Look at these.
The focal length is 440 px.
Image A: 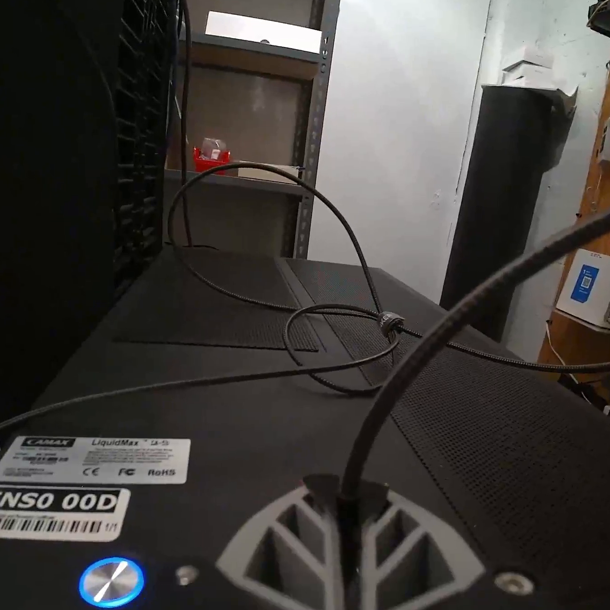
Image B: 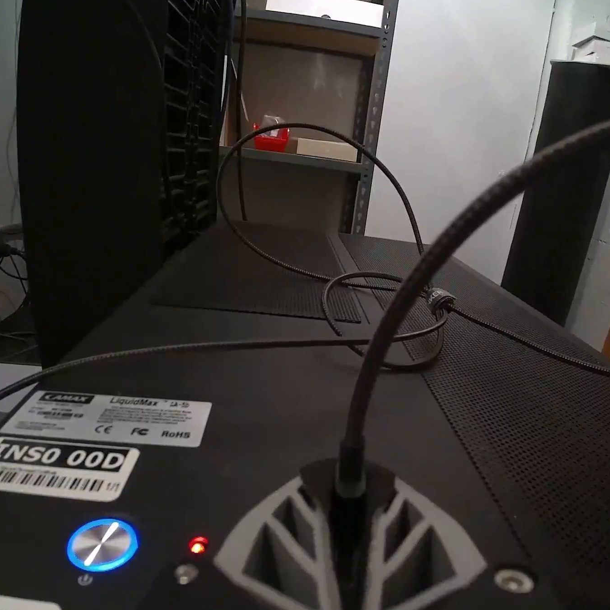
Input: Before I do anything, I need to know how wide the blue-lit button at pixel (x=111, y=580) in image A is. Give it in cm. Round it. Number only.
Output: 2
